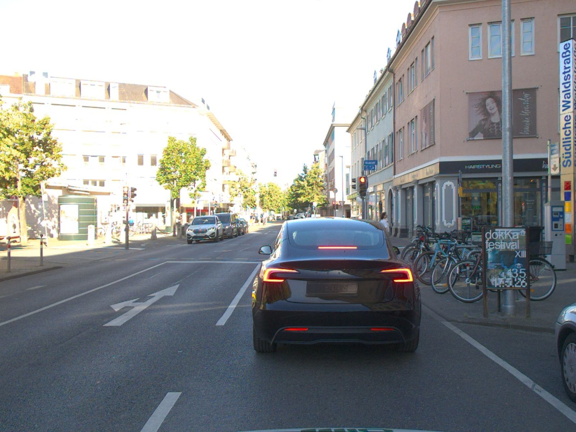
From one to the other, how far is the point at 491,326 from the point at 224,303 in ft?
14.8

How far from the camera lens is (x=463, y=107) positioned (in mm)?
26714

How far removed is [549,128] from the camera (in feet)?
83.2

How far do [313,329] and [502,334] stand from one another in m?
3.04

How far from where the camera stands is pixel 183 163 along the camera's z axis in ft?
149

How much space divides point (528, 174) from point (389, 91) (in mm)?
17896

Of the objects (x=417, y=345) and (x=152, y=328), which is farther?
(x=152, y=328)

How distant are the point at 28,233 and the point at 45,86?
167 ft

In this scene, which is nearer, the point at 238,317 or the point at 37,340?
the point at 37,340

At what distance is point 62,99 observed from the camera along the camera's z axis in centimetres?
7840

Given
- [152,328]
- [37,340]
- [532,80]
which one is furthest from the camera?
[532,80]

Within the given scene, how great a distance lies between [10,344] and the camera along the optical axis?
23.6ft

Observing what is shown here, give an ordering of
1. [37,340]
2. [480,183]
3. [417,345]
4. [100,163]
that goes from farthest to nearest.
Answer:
[100,163] > [480,183] > [37,340] > [417,345]

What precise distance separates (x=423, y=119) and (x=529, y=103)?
19.9 ft

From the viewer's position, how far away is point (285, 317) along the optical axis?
18.6 feet

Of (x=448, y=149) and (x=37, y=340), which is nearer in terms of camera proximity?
(x=37, y=340)

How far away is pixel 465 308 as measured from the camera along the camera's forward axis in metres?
9.27

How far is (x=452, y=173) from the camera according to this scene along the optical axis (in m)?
26.8

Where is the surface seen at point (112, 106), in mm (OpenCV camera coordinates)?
(-23985, -14298, 80990)

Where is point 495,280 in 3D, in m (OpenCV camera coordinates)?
(3.06, 0.91, 8.42)

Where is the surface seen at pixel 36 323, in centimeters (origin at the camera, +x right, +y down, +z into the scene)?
(-370, 151, 876)

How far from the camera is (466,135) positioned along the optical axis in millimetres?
26672

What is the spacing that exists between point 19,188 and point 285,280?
32295mm
